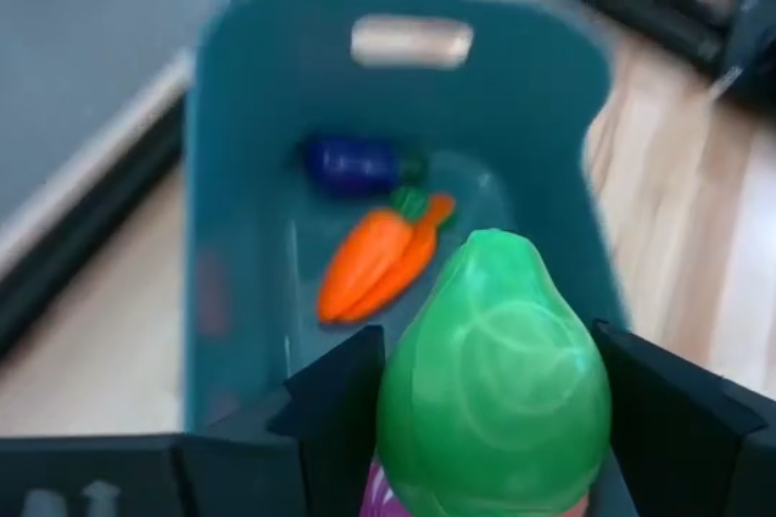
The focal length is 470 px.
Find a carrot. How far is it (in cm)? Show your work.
Pixel: (405, 270)
Edges: (361, 318), (453, 199)
Apparent span = √((453 − 361)² + (318 − 199)²) = 150 px
Actual span ≈ 8.8 cm
Depth = focal length × actual span / apparent span = 470 × 8.8 / 150 = 27.6 cm
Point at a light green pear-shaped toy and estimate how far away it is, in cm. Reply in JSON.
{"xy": [492, 421], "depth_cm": 7.2}
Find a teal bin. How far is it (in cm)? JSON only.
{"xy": [496, 109], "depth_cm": 27.3}
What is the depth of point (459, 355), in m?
0.076
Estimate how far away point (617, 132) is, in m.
0.368
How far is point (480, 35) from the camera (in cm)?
23.7
